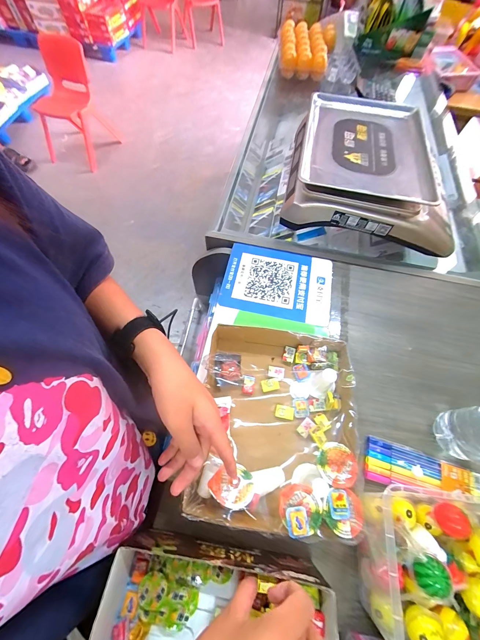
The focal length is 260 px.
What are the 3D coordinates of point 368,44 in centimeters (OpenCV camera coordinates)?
(50.2, -107.6, 101.5)

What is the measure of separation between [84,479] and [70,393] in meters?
0.078

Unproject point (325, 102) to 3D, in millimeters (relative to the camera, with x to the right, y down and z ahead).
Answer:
(202, -515, 613)

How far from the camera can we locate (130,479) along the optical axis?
26.2 centimetres

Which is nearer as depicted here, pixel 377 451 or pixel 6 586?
pixel 6 586

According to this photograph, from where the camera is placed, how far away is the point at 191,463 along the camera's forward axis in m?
0.266

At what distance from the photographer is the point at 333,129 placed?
542mm

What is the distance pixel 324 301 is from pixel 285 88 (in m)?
0.952

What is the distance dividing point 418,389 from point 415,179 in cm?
37.6

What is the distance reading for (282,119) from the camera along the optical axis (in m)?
1.094

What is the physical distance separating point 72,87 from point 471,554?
297.4 cm

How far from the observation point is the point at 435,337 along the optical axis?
0.449 m

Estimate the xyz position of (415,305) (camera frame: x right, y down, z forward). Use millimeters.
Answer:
(324, -27, 478)

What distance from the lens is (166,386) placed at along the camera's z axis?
257 mm

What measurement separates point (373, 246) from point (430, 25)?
105.0 centimetres

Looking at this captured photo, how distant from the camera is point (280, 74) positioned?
92.2 centimetres

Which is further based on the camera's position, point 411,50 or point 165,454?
point 411,50

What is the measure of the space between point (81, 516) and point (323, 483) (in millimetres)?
244

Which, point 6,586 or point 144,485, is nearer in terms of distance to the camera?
point 6,586

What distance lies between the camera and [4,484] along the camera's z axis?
0.481 feet

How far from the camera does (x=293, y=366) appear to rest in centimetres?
40.9

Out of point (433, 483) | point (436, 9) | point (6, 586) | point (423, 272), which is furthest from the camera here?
point (436, 9)

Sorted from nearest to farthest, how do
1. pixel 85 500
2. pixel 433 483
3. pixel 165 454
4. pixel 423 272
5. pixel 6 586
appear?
pixel 6 586, pixel 85 500, pixel 165 454, pixel 433 483, pixel 423 272
